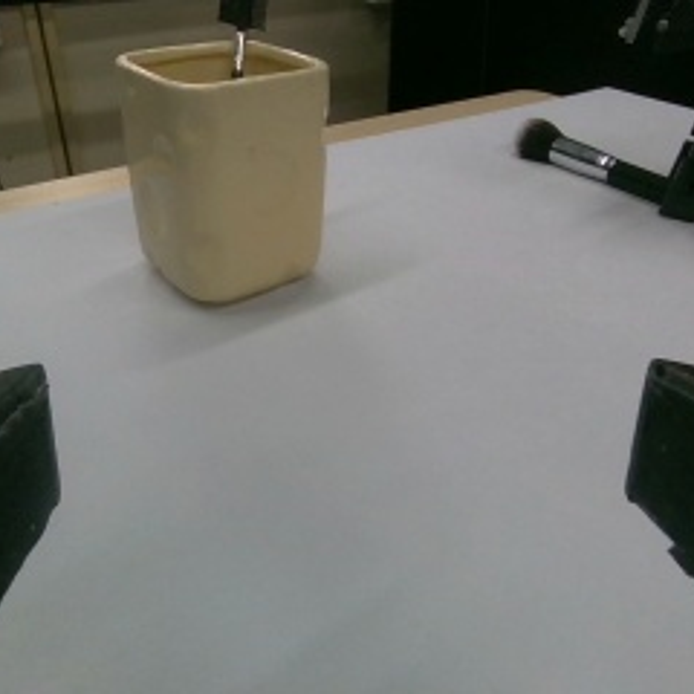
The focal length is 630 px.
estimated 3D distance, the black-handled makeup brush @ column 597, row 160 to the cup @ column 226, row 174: 32 cm.
